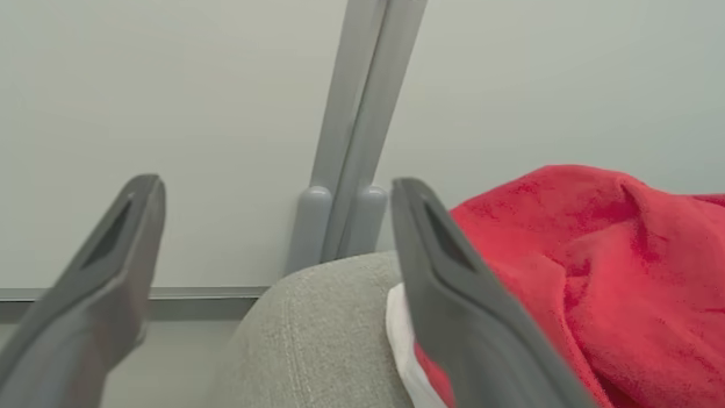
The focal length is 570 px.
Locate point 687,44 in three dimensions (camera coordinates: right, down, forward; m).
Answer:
(0.350, -0.175, 0.667)

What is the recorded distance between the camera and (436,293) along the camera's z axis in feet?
0.302

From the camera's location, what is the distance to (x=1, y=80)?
0.459m

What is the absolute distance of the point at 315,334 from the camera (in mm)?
341

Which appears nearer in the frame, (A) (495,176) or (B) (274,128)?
(B) (274,128)

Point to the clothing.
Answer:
(687, 312)

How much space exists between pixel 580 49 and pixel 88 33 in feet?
1.637

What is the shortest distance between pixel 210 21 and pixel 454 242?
458 millimetres

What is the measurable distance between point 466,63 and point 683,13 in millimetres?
239

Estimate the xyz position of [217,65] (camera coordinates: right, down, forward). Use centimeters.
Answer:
(-13.6, -13.1, 52.1)

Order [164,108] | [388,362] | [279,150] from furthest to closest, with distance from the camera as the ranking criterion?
[279,150]
[164,108]
[388,362]

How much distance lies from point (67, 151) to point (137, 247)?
1.635ft

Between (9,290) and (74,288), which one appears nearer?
(74,288)

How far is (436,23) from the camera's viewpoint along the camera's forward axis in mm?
569

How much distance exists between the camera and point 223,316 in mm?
737

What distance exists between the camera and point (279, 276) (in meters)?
0.695

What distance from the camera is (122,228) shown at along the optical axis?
93 millimetres

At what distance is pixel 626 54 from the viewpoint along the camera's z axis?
2.139 feet
